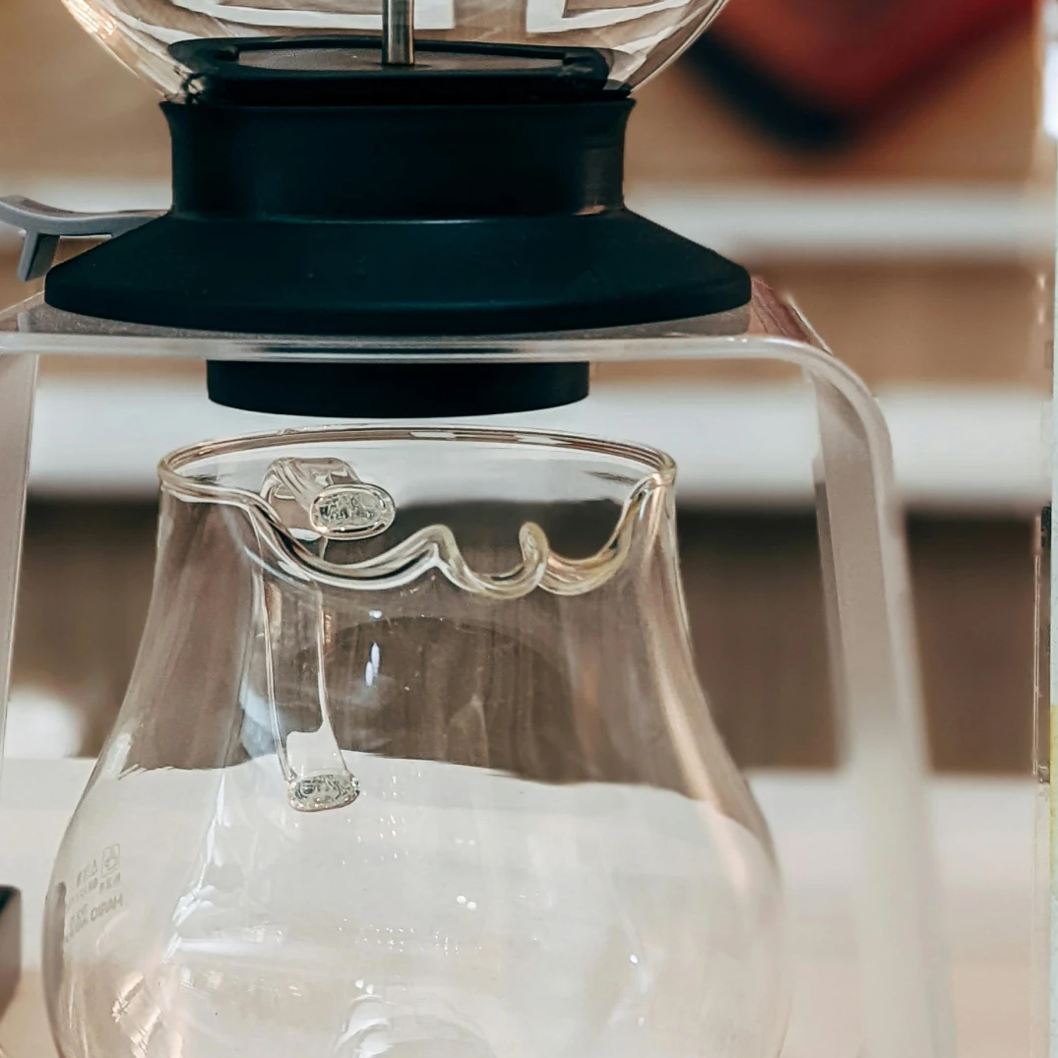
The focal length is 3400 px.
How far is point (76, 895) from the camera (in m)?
0.575
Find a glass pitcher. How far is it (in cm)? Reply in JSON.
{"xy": [414, 873], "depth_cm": 55.6}
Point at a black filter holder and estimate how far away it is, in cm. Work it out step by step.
Pixel: (394, 222)
Opposite edges: (53, 272), (747, 279)
Size in the image = sqrt((747 - 53)^2 + (279 - 272)^2) = 694 px
Actual size: about 11.3 cm
Depth = focal length * actual size / size in the image = 3400 * 11.3 / 694 = 55.4 cm
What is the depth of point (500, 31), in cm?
57.5
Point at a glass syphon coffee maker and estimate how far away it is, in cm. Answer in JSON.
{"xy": [394, 579], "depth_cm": 56.3}
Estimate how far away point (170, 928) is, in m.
0.562
